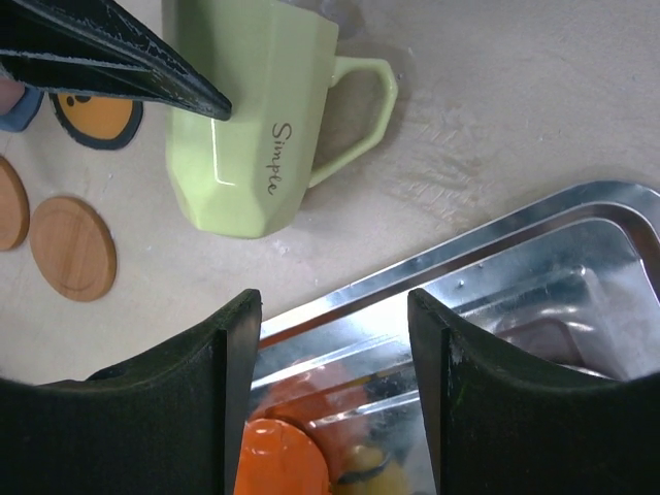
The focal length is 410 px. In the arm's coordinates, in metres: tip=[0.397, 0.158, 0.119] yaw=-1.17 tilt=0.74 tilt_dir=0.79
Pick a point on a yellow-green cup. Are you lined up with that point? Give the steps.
Yellow-green cup: pixel (241, 175)
Going straight down, the gripper lands at: (393, 243)
Gap right in the picture: about -0.056 m
Gap up in the picture: about 0.043 m
Picture right, in the arm's axes = (cos(yaw), sin(yaw)) = (cos(-1.17), sin(-1.17)) = (0.390, -0.921)
Picture up, in the arm's axes = (-sin(yaw), cos(yaw)) = (0.921, 0.390)
Move = gap right * picture right + gap up * picture up = -0.056 * (0.390, -0.921) + 0.043 * (0.921, 0.390) = (0.018, 0.068) m
Goal = tip + move = (0.397, 0.158) + (0.018, 0.068) = (0.415, 0.226) m
Length of the move = sqrt(0.018^2 + 0.068^2) = 0.070 m
Lined up (within 0.02 m)? 0.070 >= 0.02, so no
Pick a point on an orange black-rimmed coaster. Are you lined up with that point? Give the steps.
Orange black-rimmed coaster: pixel (101, 123)
Going straight down, the gripper lands at: (393, 243)
Gap right in the picture: about -0.220 m
Gap up in the picture: about 0.079 m
Picture right, in the arm's axes = (cos(yaw), sin(yaw)) = (cos(-1.17), sin(-1.17)) = (0.390, -0.921)
Picture up, in the arm's axes = (-sin(yaw), cos(yaw)) = (0.921, 0.390)
Move = gap right * picture right + gap up * picture up = -0.220 * (0.390, -0.921) + 0.079 * (0.921, 0.390) = (-0.013, 0.233) m
Goal = tip + move = (0.397, 0.158) + (-0.013, 0.233) = (0.384, 0.391) m
Length of the move = sqrt((-0.013)^2 + 0.233^2) = 0.233 m
Lined up (within 0.02 m)? 0.233 >= 0.02, so no
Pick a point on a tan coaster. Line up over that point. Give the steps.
Tan coaster: pixel (72, 244)
Going straight down, the gripper lands at: (393, 243)
Gap right in the picture: about -0.266 m
Gap up in the picture: about -0.015 m
Picture right, in the arm's axes = (cos(yaw), sin(yaw)) = (cos(-1.17), sin(-1.17)) = (0.390, -0.921)
Picture up, in the arm's axes = (-sin(yaw), cos(yaw)) = (0.921, 0.390)
Move = gap right * picture right + gap up * picture up = -0.266 * (0.390, -0.921) + (-0.015) * (0.921, 0.390) = (-0.118, 0.239) m
Goal = tip + move = (0.397, 0.158) + (-0.118, 0.239) = (0.279, 0.397) m
Length of the move = sqrt((-0.118)^2 + 0.239^2) = 0.267 m
Lined up to begin with (within 0.02 m)? 0.267 >= 0.02, so no
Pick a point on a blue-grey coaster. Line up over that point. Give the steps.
Blue-grey coaster: pixel (17, 121)
Going straight down, the gripper lands at: (393, 243)
Gap right in the picture: about -0.306 m
Gap up in the picture: about 0.084 m
Picture right, in the arm's axes = (cos(yaw), sin(yaw)) = (cos(-1.17), sin(-1.17)) = (0.390, -0.921)
Picture up, in the arm's axes = (-sin(yaw), cos(yaw)) = (0.921, 0.390)
Move = gap right * picture right + gap up * picture up = -0.306 * (0.390, -0.921) + 0.084 * (0.921, 0.390) = (-0.042, 0.315) m
Goal = tip + move = (0.397, 0.158) + (-0.042, 0.315) = (0.355, 0.473) m
Length of the move = sqrt((-0.042)^2 + 0.315^2) = 0.318 m
Lined up to begin with (within 0.02 m)? 0.318 >= 0.02, so no
